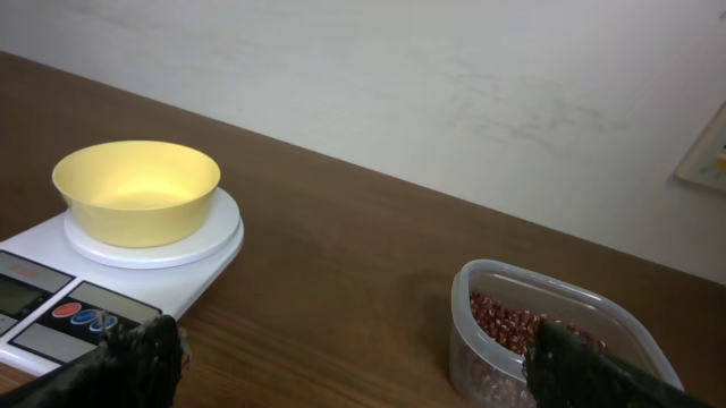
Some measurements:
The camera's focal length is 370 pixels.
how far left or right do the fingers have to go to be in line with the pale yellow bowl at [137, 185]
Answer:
Something like 21.5 centimeters left.
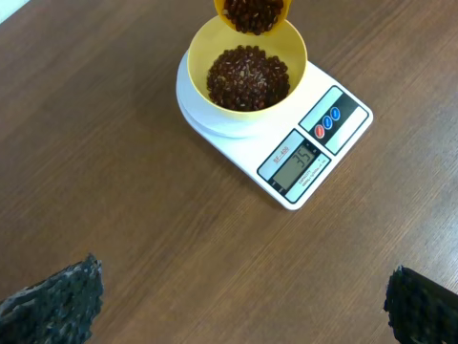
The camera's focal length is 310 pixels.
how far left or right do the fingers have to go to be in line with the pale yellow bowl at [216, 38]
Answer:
Something like 3.6 centimeters left.
